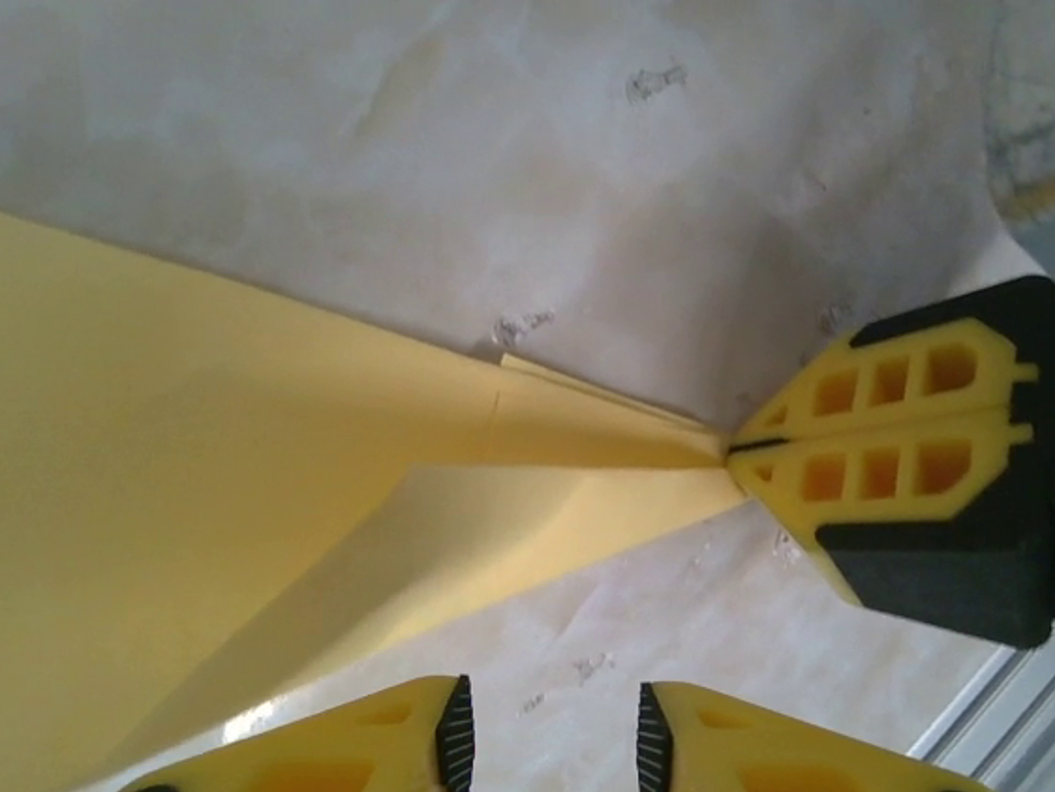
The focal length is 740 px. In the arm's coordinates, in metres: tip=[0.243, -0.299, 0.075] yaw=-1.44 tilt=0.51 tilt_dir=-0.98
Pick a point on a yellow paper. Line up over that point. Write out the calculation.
Yellow paper: pixel (184, 438)
Where the gripper would land: (424, 558)
Gap right in the picture ≈ -0.040 m
Gap up in the picture ≈ 0.027 m
Picture right, in the arm's axes = (cos(yaw), sin(yaw)) = (cos(-1.44), sin(-1.44)) = (0.130, -0.991)
Picture up, in the arm's axes = (-sin(yaw), cos(yaw)) = (0.991, 0.130)
Move = gap right · picture right + gap up · picture up = -0.040 · (0.130, -0.991) + 0.027 · (0.991, 0.130) = (0.022, 0.043) m
Goal = tip + move = (0.243, -0.299) + (0.022, 0.043) = (0.265, -0.256) m
Length of the move = √(0.022² + 0.043²) = 0.048 m
Lined up to begin with (within 0.02 m)? 0.048 ≥ 0.02, so no
